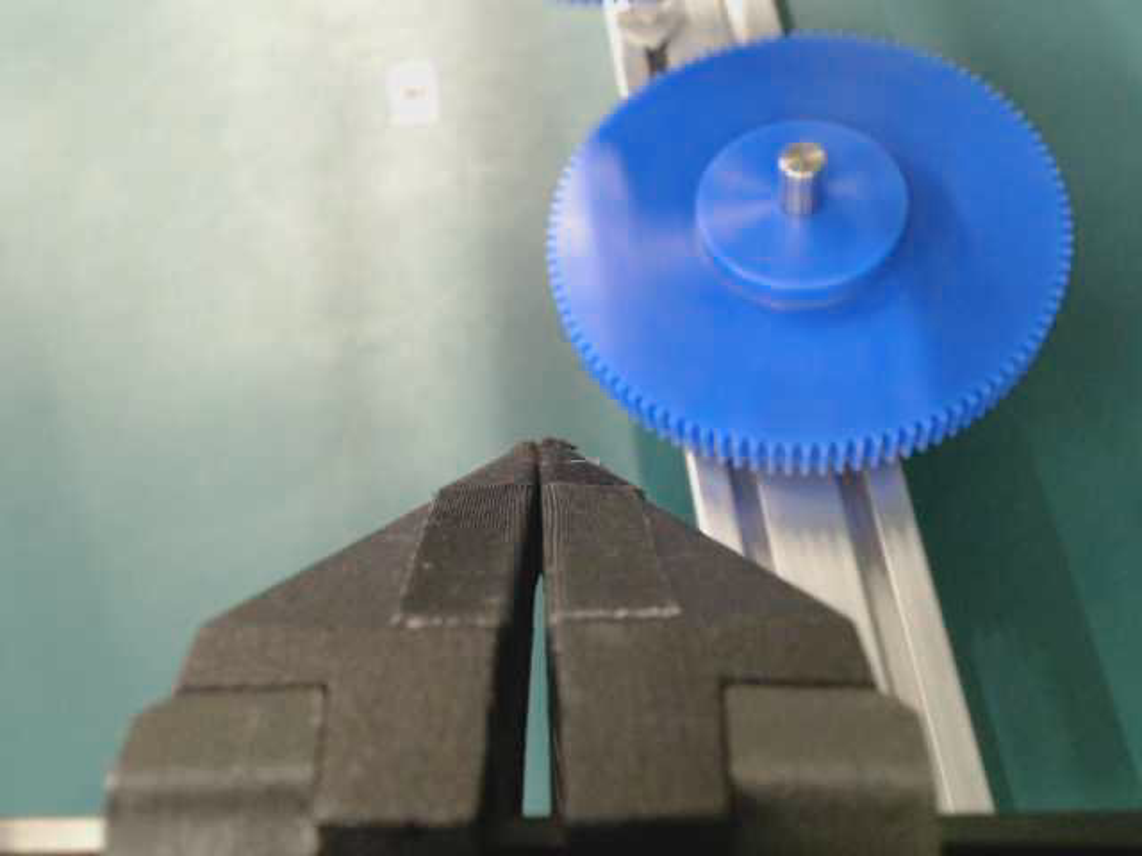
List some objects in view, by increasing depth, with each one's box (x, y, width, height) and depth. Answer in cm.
1. metal shaft pin: [778, 141, 50, 75]; 31.6 cm
2. blue plastic gear: [548, 34, 524, 439]; 32.8 cm
3. silver metal rail: [605, 0, 387, 813]; 33.8 cm

